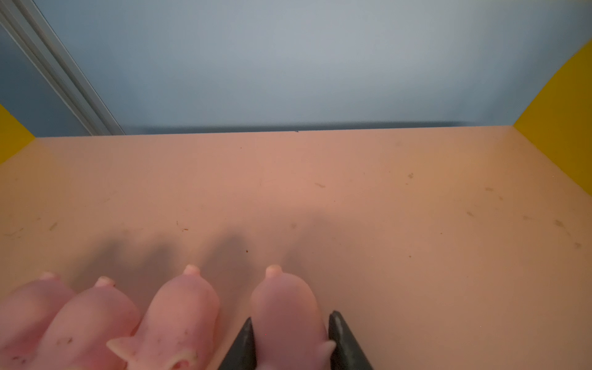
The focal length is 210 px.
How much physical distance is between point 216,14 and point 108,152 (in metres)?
0.187

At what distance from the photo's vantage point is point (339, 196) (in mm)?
153

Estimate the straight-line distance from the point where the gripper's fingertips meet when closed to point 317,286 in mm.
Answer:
25

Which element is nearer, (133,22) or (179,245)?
(179,245)

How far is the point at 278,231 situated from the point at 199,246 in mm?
51

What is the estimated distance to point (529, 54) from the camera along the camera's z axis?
0.221 m

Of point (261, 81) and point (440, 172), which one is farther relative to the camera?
point (261, 81)

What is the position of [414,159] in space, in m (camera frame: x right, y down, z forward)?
(0.103, -0.032, 0.174)

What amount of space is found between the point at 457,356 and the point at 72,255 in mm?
224

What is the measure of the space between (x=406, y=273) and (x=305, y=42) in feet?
0.845

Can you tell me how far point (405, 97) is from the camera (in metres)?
0.274

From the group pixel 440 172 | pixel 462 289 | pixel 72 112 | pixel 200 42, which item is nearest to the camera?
pixel 462 289

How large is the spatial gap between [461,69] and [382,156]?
174 millimetres

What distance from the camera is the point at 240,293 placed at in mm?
114

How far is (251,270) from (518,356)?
0.435ft

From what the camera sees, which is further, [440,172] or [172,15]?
[172,15]

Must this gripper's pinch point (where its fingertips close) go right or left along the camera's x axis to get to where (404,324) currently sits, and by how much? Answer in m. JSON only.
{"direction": "right", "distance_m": 0.056}

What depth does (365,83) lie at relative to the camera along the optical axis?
0.883ft

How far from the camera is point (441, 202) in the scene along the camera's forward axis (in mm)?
146

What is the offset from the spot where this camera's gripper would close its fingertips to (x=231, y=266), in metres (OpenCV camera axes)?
(-0.036, -0.013, 0.029)

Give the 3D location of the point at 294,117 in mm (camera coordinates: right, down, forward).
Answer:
(4, -118, 316)

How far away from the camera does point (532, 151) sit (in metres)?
0.174

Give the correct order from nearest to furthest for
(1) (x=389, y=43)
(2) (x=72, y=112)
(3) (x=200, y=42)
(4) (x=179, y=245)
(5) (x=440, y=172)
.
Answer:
(4) (x=179, y=245)
(5) (x=440, y=172)
(1) (x=389, y=43)
(3) (x=200, y=42)
(2) (x=72, y=112)

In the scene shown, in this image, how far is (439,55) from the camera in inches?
9.34

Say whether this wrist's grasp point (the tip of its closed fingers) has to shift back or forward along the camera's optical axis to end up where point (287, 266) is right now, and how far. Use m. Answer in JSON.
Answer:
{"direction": "forward", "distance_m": 0.028}

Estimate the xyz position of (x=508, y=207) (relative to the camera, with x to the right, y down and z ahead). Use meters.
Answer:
(0.148, 0.004, 0.142)

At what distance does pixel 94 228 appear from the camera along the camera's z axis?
0.146m
